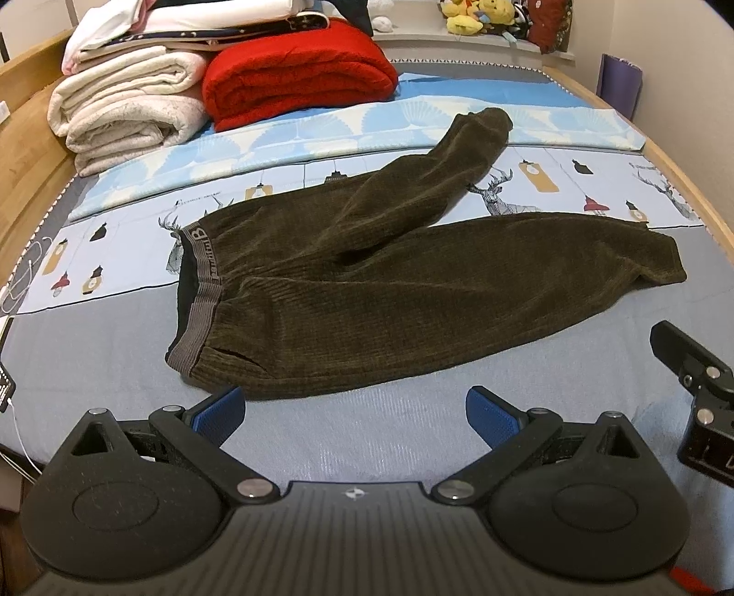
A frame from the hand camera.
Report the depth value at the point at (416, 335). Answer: roughly 0.450 m
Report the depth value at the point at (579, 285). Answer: roughly 0.482 m
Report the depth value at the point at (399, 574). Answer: roughly 0.039 m
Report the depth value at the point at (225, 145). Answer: roughly 0.857 m
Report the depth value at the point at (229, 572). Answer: roughly 0.037 m
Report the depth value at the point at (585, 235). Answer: roughly 0.532 m
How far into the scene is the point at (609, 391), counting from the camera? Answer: roughly 0.377 m
